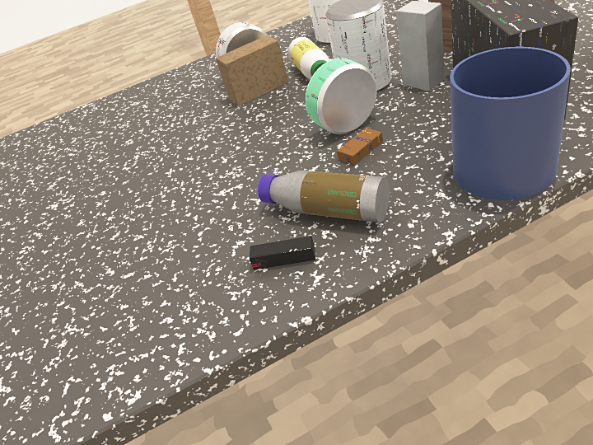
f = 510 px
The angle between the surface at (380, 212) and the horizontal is 90°.
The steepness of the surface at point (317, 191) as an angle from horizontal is 44°.
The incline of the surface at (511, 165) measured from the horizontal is 90°.
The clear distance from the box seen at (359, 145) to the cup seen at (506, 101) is 4 inches.
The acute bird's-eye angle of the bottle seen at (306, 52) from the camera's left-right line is 72°.
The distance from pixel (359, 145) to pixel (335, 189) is 5 inches.
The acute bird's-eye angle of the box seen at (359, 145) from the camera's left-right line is 45°.
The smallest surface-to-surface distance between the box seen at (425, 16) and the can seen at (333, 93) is 3 inches.
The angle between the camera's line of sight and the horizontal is 39°.
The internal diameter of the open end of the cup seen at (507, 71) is 4 inches.
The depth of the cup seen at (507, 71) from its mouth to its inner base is 4 inches.
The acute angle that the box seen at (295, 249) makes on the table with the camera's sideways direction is 0°.
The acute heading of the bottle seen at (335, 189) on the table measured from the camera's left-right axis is 24°.
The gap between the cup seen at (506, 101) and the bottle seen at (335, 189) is 3 inches.
